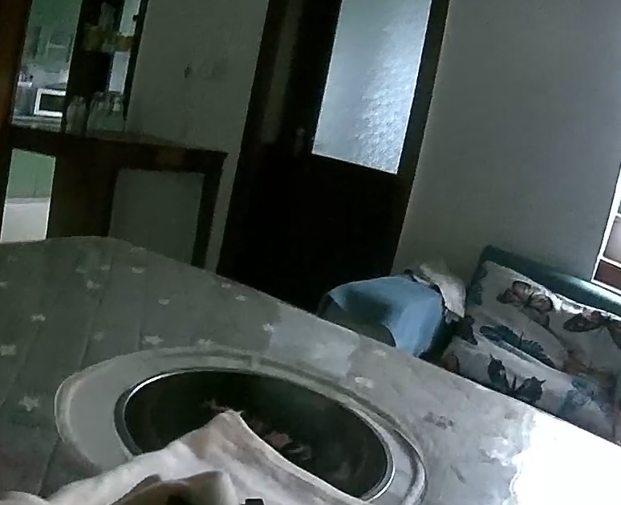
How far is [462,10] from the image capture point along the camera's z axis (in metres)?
2.261

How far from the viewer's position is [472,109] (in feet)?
7.482

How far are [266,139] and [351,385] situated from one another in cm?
240.7

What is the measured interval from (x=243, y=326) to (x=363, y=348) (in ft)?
0.530

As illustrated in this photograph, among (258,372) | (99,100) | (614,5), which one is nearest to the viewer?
(258,372)

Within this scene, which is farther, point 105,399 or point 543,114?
point 543,114

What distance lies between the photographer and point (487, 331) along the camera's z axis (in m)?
1.912

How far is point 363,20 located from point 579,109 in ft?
4.098

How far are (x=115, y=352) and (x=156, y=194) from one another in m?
2.616

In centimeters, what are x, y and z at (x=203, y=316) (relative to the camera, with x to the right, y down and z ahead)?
(-13.8, 8.2, 75.8)

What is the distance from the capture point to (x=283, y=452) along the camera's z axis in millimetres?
475

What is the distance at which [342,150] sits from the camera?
9.788ft

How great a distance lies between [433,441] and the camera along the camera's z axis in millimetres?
552

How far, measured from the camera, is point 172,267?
0.970 meters

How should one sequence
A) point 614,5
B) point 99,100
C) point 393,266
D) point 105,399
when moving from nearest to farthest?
point 105,399 < point 614,5 < point 393,266 < point 99,100

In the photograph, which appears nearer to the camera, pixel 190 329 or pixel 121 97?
pixel 190 329

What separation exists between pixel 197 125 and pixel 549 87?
173.6 centimetres

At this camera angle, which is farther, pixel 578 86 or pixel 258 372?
pixel 578 86

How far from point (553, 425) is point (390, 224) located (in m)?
1.877

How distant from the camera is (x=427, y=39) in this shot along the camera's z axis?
237.1cm

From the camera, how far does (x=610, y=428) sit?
1.627m

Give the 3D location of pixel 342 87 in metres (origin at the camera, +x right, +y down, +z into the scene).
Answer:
(0.176, -0.839, 2.962)

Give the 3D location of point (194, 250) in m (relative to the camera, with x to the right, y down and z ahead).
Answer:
(-0.587, -0.017, 3.009)
